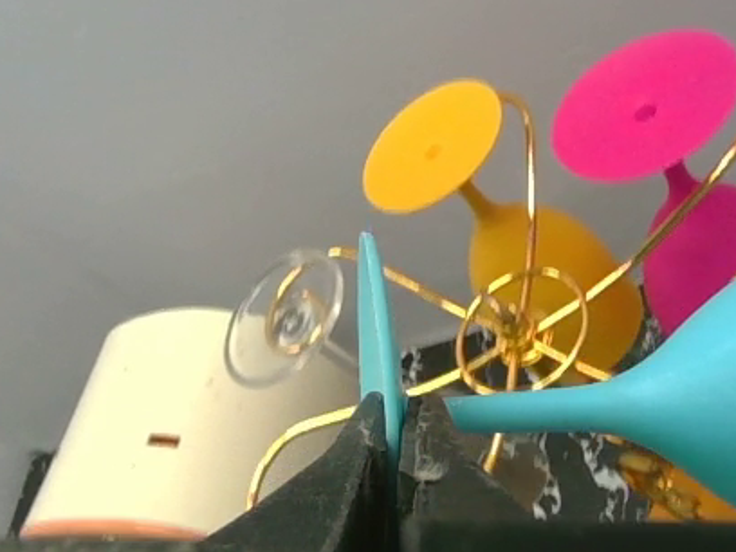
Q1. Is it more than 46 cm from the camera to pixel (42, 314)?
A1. yes

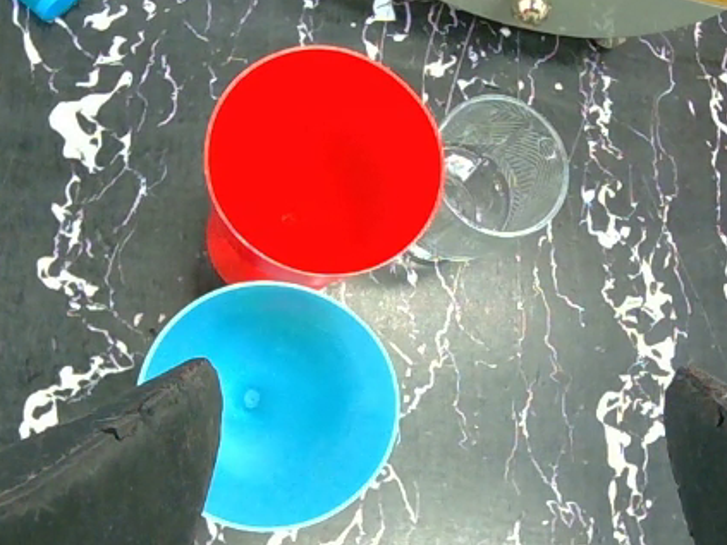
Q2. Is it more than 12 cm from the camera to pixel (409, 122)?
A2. yes

